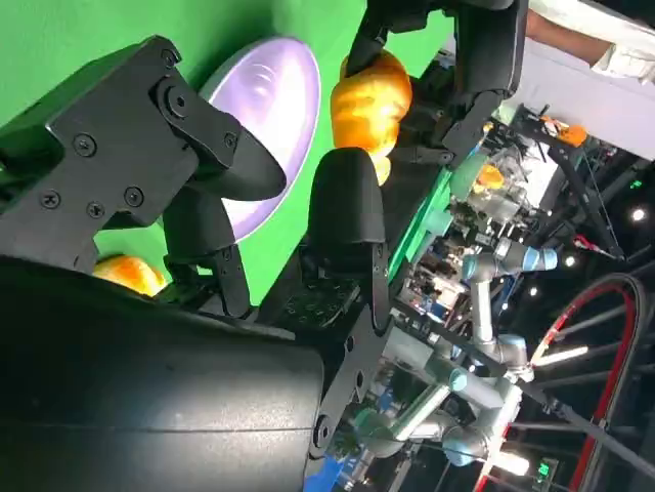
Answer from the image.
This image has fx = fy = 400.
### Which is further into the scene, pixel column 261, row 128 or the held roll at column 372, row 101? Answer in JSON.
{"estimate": "pixel column 261, row 128"}

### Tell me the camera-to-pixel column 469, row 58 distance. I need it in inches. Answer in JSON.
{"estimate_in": 8.5}

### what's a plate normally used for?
serving or holding food

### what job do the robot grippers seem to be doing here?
picking up bread, maybe to put on a plate

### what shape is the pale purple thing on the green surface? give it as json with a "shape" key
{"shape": "round"}

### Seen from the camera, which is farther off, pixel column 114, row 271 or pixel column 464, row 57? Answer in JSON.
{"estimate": "pixel column 114, row 271"}

